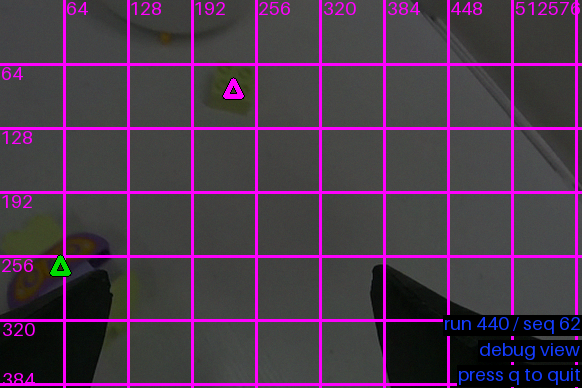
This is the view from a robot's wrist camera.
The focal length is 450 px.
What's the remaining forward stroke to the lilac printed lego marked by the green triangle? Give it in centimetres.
Roughly 6.5 cm.

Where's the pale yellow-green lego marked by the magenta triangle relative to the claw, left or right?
Left.

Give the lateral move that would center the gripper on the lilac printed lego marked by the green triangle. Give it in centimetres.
10.6 cm left.

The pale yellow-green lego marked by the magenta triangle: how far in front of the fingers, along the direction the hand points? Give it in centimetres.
Roughly 21.7 cm.

